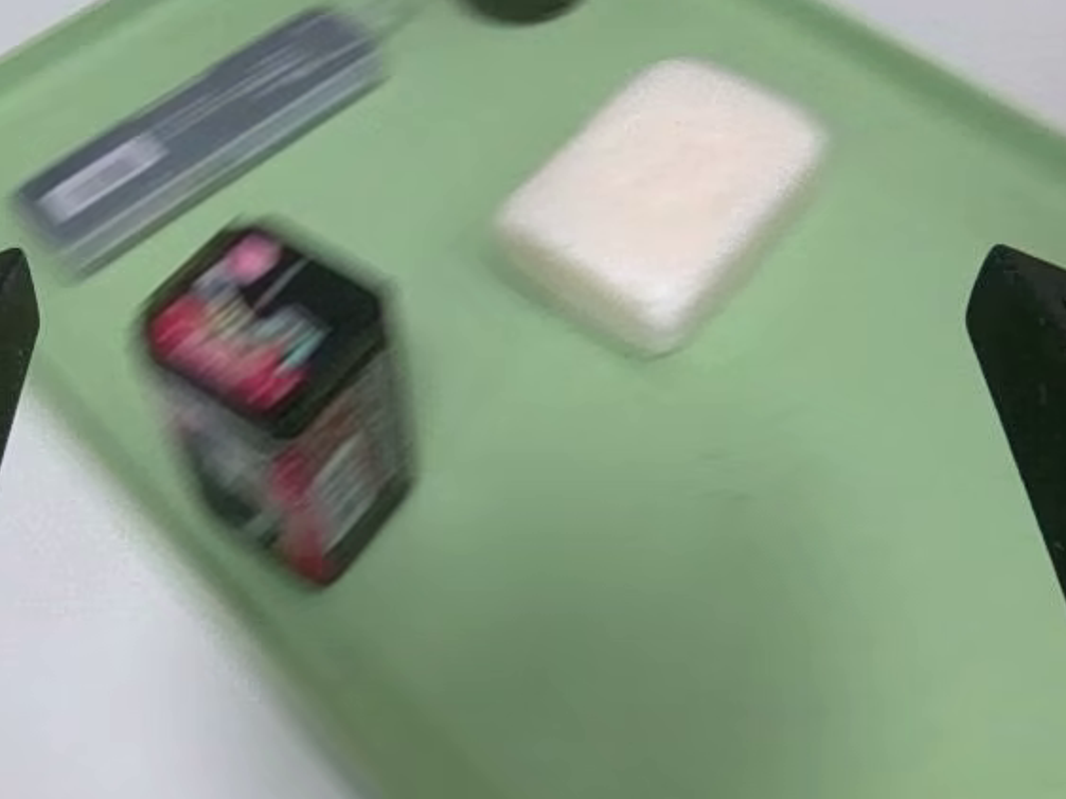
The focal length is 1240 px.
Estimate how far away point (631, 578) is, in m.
0.30
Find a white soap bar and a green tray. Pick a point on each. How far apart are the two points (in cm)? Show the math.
White soap bar: at (659, 199), depth ≈ 33.5 cm
Green tray: at (801, 504), depth ≈ 31.0 cm
Gap across the image ≈ 8.5 cm
Depth gap = 33.5 - 31.0 = 2.5 cm
Distance = √(gap across the image² + depth gap²) = √(8.5² + 2.5²) = 8.9 cm
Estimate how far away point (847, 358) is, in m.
0.34
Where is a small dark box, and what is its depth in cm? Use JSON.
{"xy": [279, 400], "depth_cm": 24.1}
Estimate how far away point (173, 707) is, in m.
0.28
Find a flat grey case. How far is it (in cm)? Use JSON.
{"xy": [203, 135], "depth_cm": 38.1}
